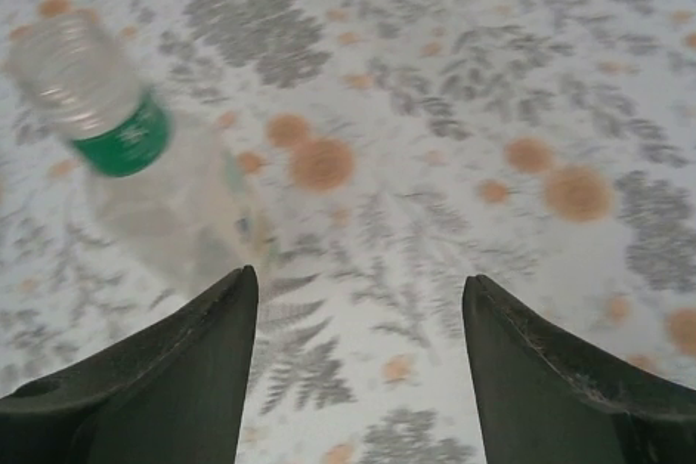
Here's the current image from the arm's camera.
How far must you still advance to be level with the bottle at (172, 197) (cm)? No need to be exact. 9 centimetres
